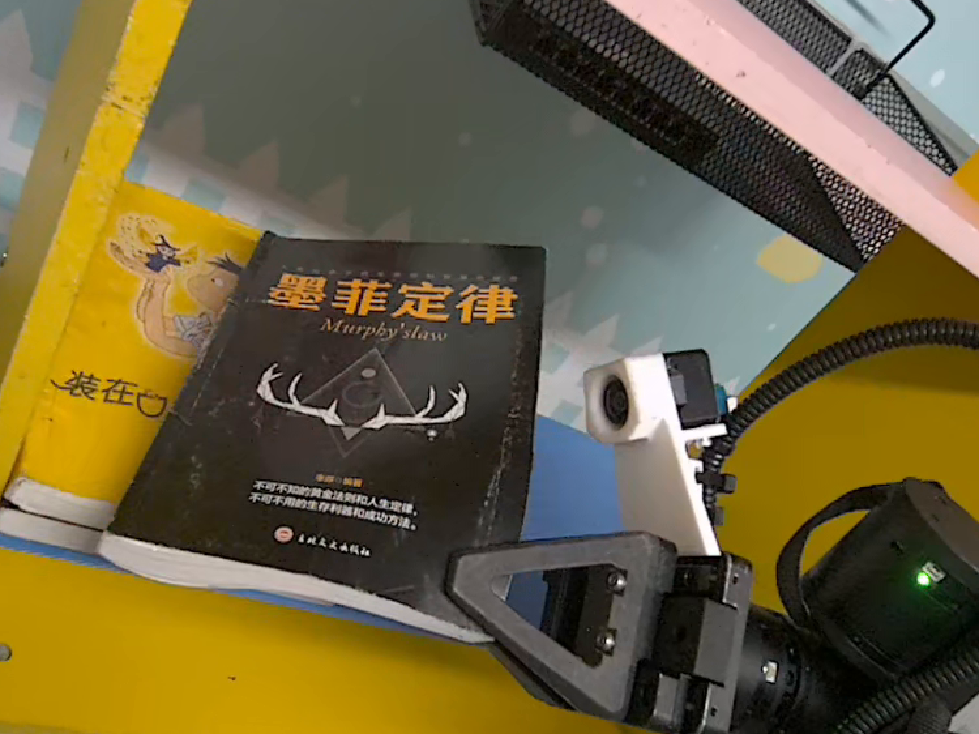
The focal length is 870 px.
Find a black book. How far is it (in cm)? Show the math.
Pixel: (349, 431)
Edge pixels: (187, 382), (532, 450)
Apparent span = √((532 - 187)² + (450 - 382)²) = 352 px
True span ≈ 14.5 cm
Distance from the camera = focal length × true span / apparent span = 870 × 14.5 / 352 = 35.8 cm
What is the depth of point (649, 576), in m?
0.331
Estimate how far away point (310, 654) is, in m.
0.550
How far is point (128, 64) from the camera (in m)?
0.227
